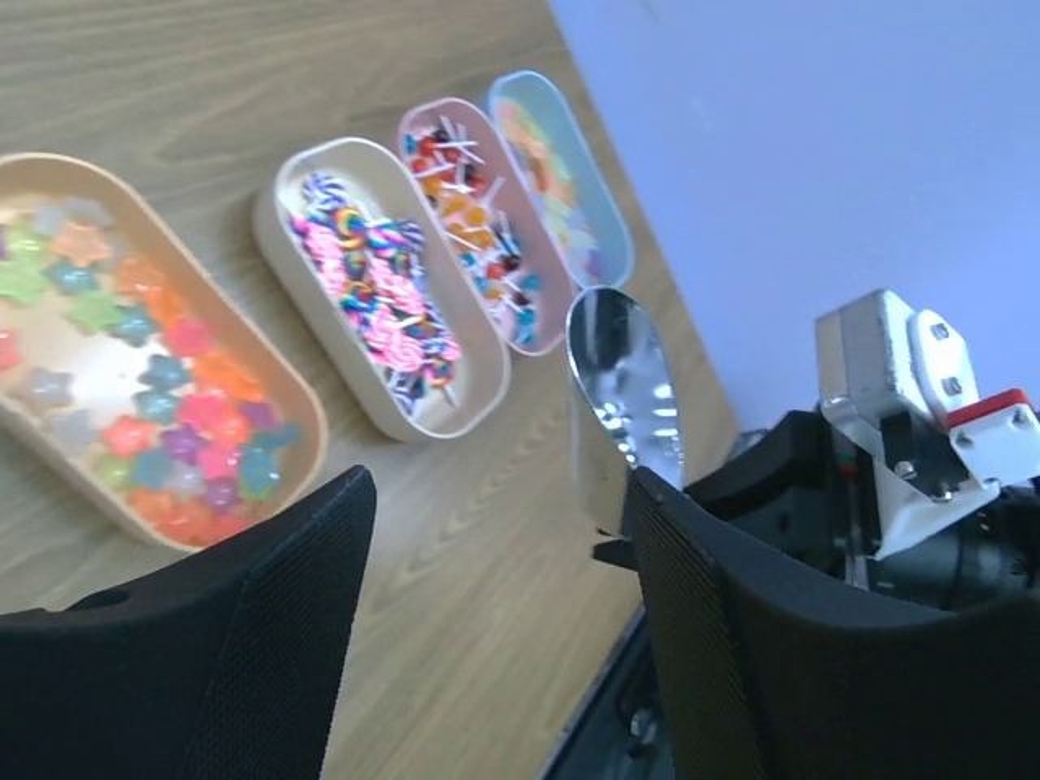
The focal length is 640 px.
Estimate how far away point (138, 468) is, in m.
0.306
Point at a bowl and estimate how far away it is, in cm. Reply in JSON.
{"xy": [142, 385], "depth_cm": 31.2}
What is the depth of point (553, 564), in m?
0.504
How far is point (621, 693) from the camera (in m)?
0.526
